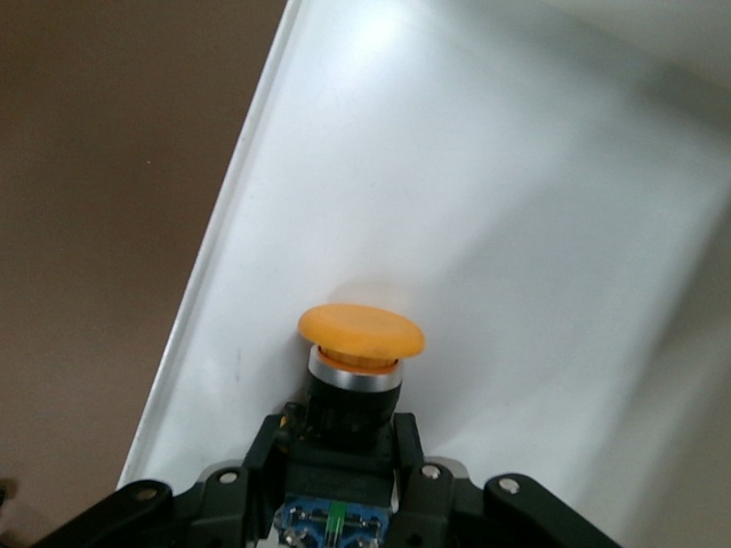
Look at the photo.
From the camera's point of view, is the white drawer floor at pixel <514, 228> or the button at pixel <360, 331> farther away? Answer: the white drawer floor
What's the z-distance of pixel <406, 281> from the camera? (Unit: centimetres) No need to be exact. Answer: around 15 centimetres
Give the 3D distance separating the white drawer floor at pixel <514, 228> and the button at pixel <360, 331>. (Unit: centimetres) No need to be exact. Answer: around 7 centimetres
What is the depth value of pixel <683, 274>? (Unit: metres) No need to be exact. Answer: around 0.16 metres
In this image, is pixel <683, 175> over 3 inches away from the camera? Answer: yep
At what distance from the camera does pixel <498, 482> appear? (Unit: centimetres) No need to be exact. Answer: around 11 centimetres
